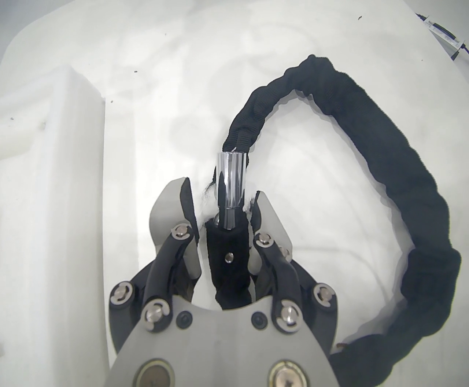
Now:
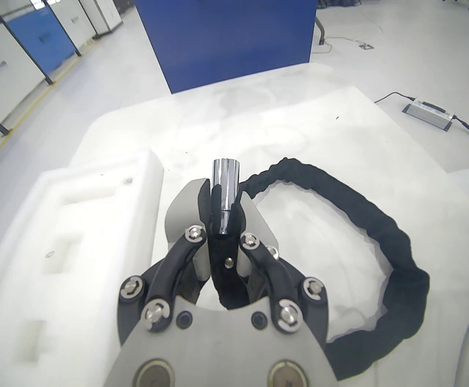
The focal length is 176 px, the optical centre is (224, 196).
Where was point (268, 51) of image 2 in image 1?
out of view
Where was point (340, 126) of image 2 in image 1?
[364, 30]
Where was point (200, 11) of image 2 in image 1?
out of view
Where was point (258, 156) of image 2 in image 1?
[245, 73]
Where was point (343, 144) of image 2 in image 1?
[368, 57]
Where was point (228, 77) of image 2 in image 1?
out of view
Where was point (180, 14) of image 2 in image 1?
out of view
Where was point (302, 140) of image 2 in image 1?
[309, 48]
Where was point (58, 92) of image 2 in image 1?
out of view
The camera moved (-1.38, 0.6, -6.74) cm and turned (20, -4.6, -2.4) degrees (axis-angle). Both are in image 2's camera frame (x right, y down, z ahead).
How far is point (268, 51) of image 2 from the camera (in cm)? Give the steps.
Same point in image 1: out of view, so can't triangulate
Depth ≈ 43.1 cm
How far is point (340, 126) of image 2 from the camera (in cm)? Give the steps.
Same point in image 1: (364, 30)
Lens distortion: too large to triangulate
Depth ≈ 27.4 cm
